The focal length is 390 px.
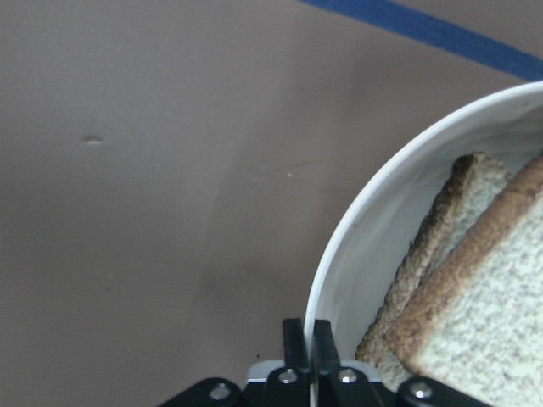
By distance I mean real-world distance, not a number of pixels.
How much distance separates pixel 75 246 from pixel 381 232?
13.4 cm

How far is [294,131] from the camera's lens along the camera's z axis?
0.561 feet

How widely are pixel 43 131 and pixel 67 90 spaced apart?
19 millimetres

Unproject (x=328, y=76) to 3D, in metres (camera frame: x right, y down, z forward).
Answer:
(0.023, -0.054, 0.167)

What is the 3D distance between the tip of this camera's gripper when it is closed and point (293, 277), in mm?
36

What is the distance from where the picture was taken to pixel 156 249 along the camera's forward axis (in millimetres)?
175

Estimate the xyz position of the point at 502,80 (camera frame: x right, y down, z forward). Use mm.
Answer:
(104, -56, 179)

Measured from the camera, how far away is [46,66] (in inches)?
5.94

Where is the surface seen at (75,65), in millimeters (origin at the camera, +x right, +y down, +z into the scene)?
(-78, -53, 152)

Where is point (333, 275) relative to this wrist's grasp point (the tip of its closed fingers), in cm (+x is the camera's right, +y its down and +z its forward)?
(1.4, -2.6, 1.3)

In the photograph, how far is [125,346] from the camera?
184mm

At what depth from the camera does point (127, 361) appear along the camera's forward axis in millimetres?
186

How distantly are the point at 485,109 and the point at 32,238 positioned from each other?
19.5 centimetres

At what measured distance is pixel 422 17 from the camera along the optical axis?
16.7 cm

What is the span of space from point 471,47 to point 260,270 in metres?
0.138

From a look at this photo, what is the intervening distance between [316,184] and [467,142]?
68 mm

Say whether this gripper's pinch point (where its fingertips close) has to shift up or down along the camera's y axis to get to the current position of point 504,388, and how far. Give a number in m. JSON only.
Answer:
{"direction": "down", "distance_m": 0.022}

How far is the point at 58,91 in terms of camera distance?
15.4 centimetres

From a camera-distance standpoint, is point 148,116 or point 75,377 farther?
point 75,377

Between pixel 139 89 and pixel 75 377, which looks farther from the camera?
pixel 75 377

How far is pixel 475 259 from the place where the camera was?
16.2 centimetres

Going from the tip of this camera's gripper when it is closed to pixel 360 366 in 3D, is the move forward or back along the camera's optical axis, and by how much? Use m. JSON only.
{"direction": "back", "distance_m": 0.038}

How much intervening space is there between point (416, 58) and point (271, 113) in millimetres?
68

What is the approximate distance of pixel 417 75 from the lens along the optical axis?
17.3 cm

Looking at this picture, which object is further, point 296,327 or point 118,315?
point 118,315
